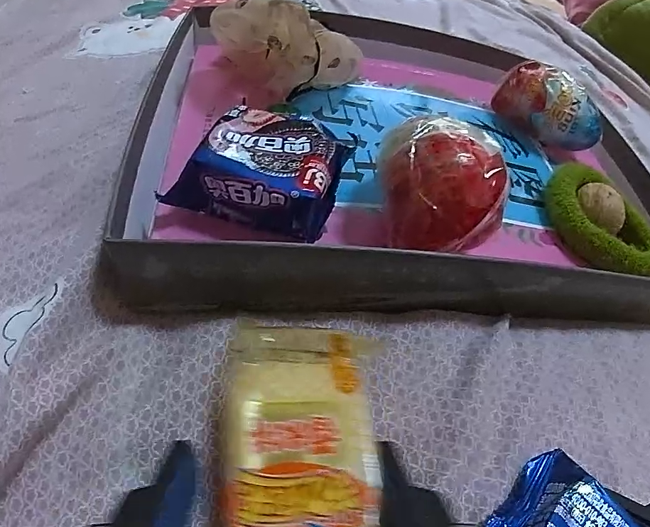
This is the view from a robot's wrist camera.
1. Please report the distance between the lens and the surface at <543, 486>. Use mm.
108 mm.
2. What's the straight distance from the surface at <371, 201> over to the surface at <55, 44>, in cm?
29 cm.
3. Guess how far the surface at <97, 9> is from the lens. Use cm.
33 cm.
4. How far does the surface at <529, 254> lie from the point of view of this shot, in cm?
20 cm.
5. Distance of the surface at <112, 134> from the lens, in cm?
20 cm.
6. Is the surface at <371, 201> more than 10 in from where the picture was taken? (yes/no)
No.
